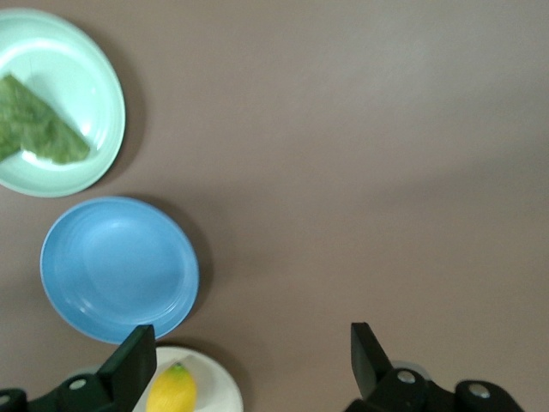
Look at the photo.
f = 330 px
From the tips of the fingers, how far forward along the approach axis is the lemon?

24.7 centimetres

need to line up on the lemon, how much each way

left: 12.4 centimetres / down: 21.1 centimetres

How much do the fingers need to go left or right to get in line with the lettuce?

left: 25.8 centimetres

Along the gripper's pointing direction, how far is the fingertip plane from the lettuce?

23.0 centimetres

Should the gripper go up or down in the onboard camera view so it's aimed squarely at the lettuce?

up

